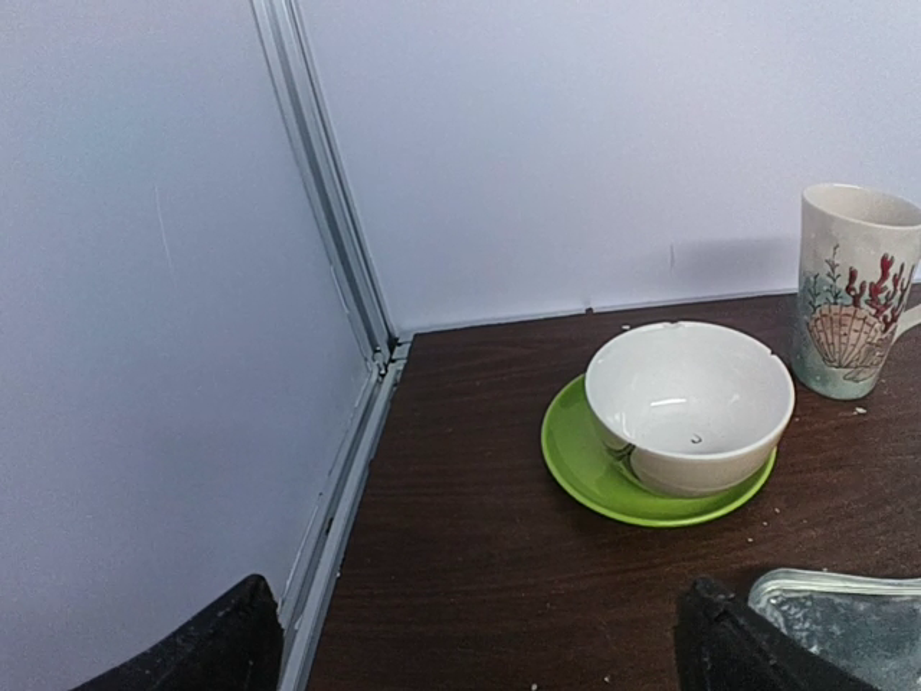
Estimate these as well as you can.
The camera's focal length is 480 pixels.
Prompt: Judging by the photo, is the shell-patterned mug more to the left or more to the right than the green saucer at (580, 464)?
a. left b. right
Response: b. right

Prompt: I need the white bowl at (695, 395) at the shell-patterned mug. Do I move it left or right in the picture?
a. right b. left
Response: a. right

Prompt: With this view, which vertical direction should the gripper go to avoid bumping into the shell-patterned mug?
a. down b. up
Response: a. down

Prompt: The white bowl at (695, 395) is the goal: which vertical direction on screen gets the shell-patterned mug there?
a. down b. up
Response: a. down

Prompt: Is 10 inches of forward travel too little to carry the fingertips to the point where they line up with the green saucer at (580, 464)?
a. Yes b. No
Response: b. No

